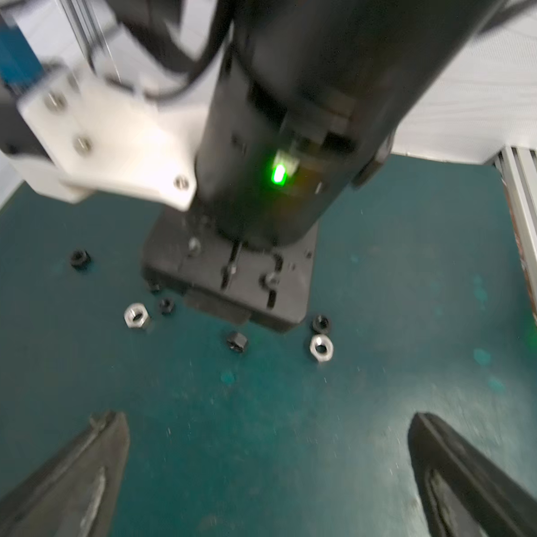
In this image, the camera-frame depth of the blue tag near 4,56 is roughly 9.6 cm.
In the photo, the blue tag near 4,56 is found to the left of the gripper.
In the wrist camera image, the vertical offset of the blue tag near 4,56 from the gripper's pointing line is 9.9 cm up.
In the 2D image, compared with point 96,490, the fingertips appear higher.
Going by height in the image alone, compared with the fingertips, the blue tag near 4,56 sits higher.
